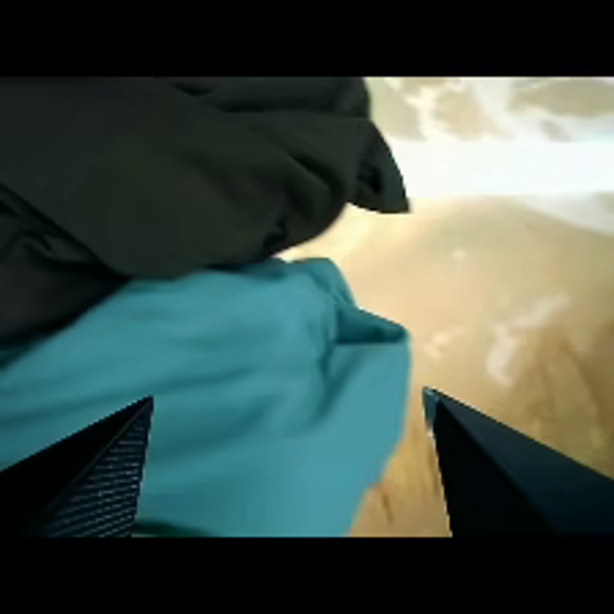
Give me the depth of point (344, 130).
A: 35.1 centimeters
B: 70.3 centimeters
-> A
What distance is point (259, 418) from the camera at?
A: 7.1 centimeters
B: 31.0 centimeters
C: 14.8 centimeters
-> B
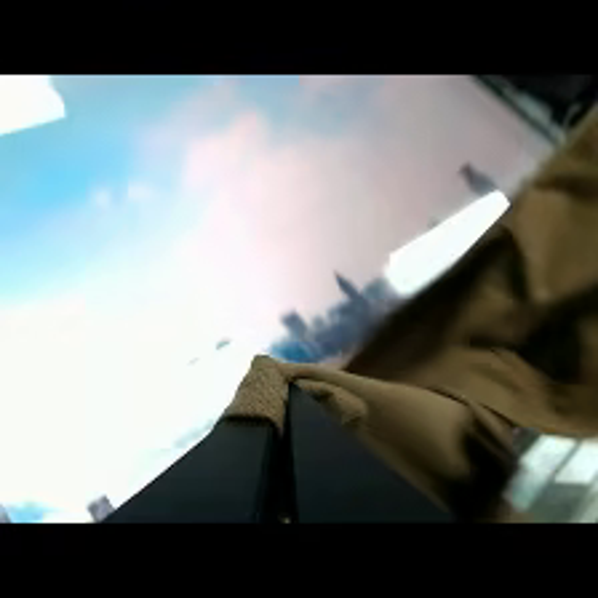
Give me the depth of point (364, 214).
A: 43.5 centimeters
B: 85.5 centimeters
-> B
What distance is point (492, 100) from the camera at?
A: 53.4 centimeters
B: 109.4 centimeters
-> B
